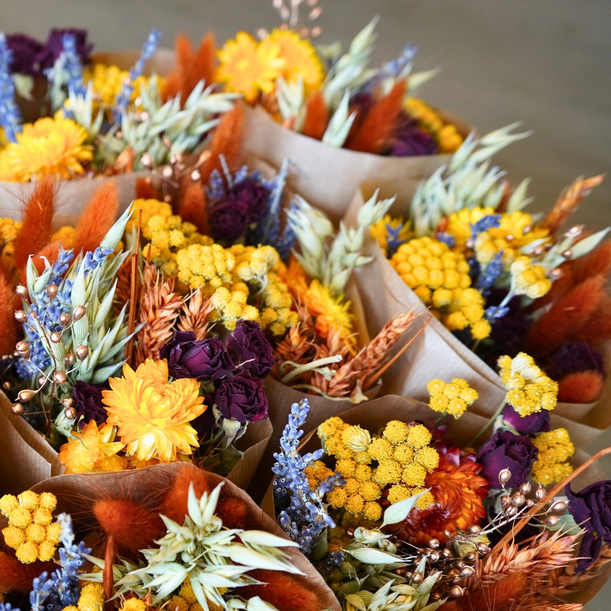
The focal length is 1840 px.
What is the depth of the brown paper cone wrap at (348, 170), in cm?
96.5
